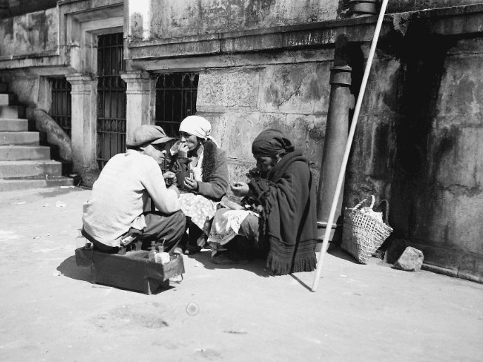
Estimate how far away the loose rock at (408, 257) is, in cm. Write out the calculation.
Opposite edges: (393, 263), (422, 263)
Real size ≈ 26.0 cm
Size in the image = 422 - 393 = 29 px
Focal length ≈ 530 px
Depth = focal length * real size / size in the image = 530 * 26.0 / 29 = 475.2 cm
